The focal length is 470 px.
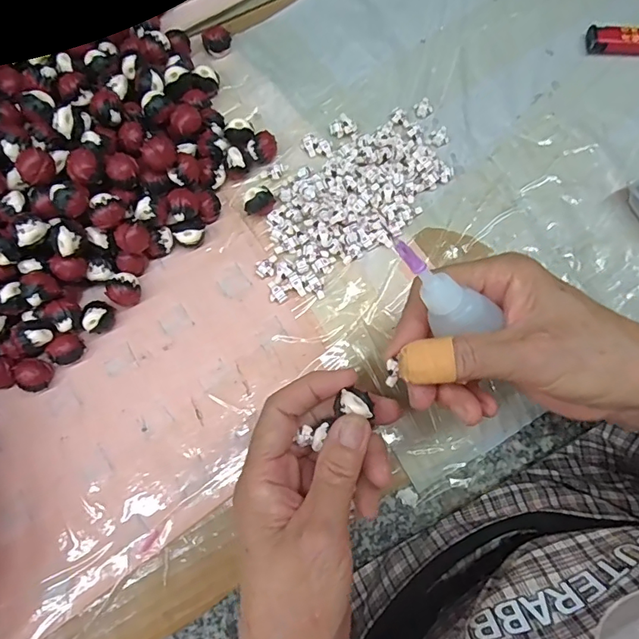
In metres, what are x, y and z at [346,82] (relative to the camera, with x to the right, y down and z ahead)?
(0.020, -0.176, 0.350)

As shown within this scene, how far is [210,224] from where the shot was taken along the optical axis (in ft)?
1.05

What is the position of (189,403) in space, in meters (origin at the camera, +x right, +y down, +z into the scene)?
(-0.080, 0.051, 0.288)

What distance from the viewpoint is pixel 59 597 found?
0.856ft

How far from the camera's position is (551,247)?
1.039 ft

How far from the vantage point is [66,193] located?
26.2cm

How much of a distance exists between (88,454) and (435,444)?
8.22 inches

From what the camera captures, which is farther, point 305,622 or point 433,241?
point 433,241

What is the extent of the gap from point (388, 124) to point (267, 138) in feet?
0.29

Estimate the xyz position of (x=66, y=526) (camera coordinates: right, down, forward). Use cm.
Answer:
(-14.6, 12.0, 27.2)

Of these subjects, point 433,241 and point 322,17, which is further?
point 322,17

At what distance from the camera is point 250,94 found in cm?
34.5

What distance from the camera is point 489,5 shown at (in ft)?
1.21

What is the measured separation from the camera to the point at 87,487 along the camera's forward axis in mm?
277

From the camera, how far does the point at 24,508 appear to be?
0.28 meters

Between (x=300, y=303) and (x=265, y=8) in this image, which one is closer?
(x=300, y=303)

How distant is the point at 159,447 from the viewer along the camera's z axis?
0.923ft

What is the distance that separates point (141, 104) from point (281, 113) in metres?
0.10

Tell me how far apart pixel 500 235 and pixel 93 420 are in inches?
11.33

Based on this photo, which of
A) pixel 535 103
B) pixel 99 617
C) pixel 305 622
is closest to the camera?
pixel 305 622

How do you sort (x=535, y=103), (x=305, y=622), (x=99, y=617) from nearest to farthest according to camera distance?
1. (x=305, y=622)
2. (x=99, y=617)
3. (x=535, y=103)

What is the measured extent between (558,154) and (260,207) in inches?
8.42

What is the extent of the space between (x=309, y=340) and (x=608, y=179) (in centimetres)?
23.7
